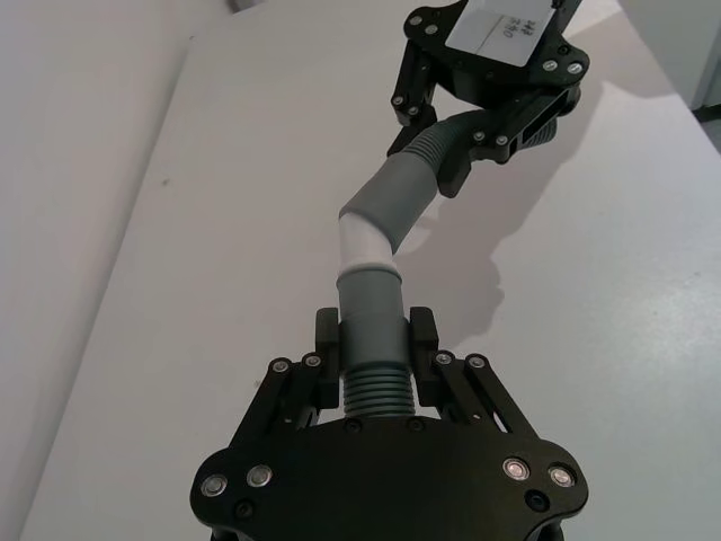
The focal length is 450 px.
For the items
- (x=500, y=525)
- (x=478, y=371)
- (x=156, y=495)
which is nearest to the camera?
(x=500, y=525)

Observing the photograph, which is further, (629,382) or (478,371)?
(629,382)

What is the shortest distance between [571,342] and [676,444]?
6.9cm

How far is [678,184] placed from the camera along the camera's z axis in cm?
30.2

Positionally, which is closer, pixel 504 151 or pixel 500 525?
pixel 500 525

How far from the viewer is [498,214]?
1.069 ft

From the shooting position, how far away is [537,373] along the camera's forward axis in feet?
0.826

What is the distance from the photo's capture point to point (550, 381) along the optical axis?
0.813ft

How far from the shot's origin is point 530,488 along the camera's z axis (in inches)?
3.56

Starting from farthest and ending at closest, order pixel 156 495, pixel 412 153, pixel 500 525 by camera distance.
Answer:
pixel 156 495
pixel 412 153
pixel 500 525

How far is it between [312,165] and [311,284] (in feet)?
0.448

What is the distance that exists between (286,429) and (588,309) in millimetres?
221

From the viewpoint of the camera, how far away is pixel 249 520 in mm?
85

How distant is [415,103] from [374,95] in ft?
0.853

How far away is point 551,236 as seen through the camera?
30.4 centimetres

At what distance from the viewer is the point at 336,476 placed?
92 mm

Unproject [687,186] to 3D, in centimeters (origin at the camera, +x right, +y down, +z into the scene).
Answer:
(22.4, -5.8, 29.9)

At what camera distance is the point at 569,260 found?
11.43 inches

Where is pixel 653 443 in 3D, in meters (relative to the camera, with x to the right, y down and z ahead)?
(0.146, 0.085, 0.217)

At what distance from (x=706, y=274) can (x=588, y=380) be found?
10.2cm

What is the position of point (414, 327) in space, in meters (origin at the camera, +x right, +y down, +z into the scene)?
(0.019, 0.019, 0.151)

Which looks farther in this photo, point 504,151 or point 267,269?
point 267,269

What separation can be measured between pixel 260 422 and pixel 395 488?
0.045m
